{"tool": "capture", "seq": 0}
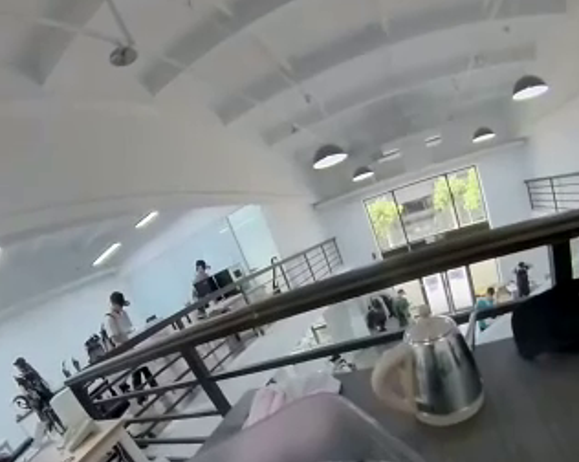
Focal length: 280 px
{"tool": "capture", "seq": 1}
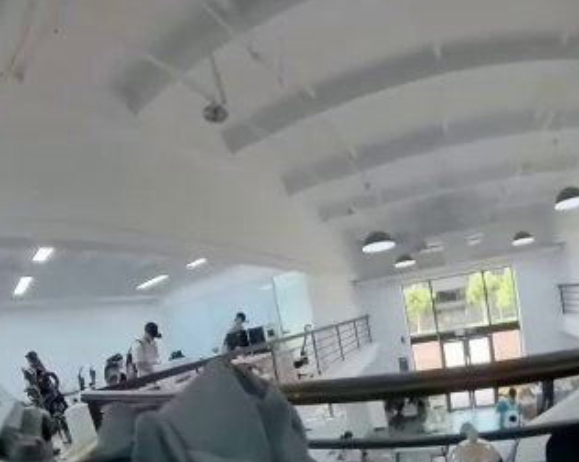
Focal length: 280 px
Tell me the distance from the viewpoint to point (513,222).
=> ~17.3 ft
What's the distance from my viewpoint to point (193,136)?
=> ~11.6 ft
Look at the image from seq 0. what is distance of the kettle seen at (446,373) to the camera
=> ~1.2 ft
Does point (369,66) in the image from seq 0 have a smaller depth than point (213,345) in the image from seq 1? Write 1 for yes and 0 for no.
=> 1
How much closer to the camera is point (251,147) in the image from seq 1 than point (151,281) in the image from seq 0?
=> 7.5 ft
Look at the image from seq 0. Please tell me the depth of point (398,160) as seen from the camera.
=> ~21.2 ft
